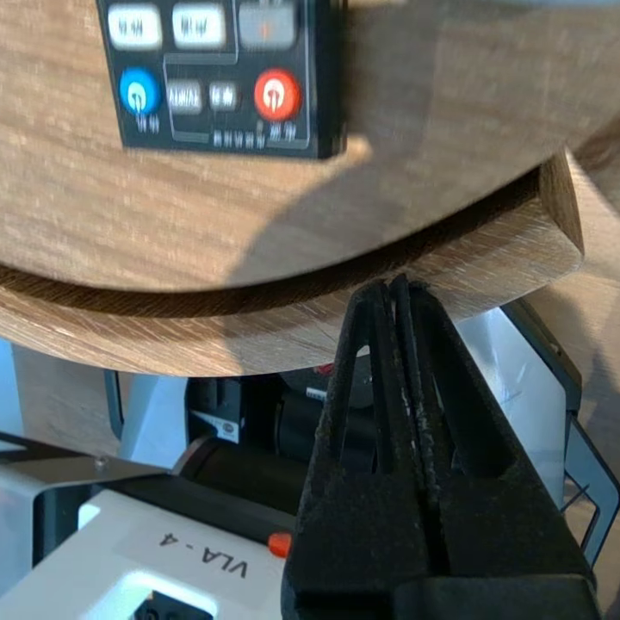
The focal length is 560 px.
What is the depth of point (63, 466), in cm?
40.4
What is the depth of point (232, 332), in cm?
15.0
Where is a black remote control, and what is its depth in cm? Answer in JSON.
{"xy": [223, 65], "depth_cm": 10.5}
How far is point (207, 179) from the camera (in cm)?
13.3
